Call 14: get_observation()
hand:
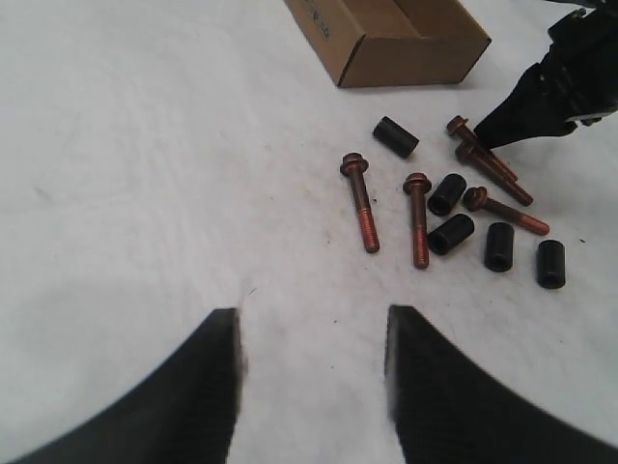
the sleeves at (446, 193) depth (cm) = 34.0
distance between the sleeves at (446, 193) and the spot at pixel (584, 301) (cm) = 12.5
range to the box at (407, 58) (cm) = 40.5
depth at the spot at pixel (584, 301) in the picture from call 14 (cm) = 34.3
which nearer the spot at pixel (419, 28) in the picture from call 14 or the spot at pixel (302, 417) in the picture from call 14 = spot at pixel (302, 417) in the picture from call 14
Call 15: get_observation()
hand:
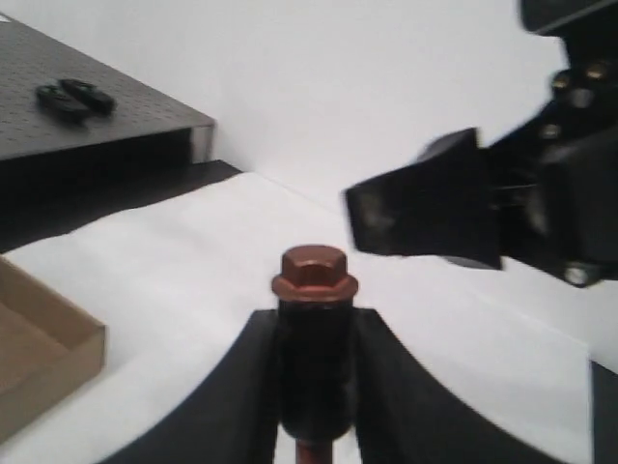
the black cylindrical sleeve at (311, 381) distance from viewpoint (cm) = 10.3
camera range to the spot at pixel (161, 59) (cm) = 83.9
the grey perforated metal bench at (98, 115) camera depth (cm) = 73.0
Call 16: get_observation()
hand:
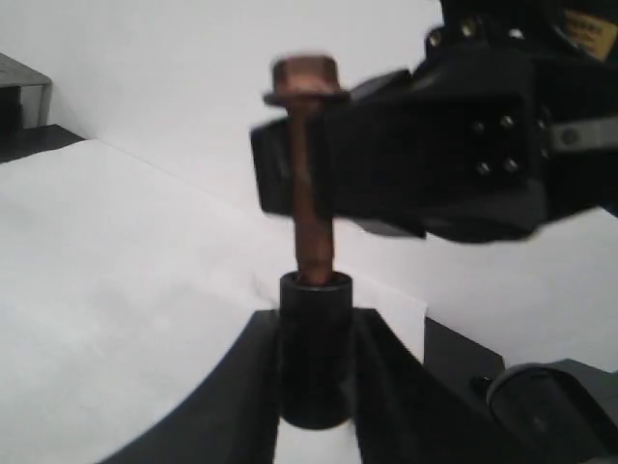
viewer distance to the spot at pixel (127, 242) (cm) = 57.3
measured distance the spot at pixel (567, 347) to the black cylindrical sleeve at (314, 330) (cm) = 64.9
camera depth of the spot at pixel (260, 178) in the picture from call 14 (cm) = 30.6
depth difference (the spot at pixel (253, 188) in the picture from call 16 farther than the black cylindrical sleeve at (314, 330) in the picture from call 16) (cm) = 58.7
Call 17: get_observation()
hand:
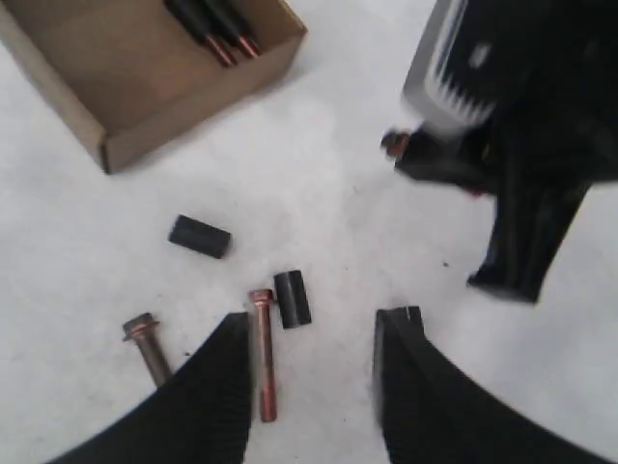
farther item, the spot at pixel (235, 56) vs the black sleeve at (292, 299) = spot at pixel (235, 56)
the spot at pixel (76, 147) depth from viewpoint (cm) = 26.3
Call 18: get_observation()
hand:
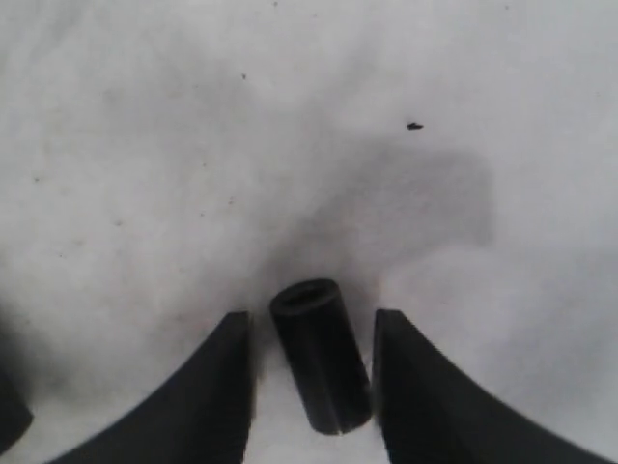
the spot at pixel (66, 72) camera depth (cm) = 10.7
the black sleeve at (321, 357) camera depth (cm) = 11.6
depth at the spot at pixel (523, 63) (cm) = 13.6
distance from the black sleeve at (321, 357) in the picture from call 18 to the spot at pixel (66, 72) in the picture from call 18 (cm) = 8.8
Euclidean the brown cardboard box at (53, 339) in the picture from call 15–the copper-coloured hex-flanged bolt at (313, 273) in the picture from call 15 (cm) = 38.9
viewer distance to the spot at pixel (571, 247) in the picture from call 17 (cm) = 35.5
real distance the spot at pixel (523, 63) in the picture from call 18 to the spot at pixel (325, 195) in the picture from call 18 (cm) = 6.9
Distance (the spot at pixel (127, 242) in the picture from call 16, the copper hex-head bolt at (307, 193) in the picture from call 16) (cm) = 51.1
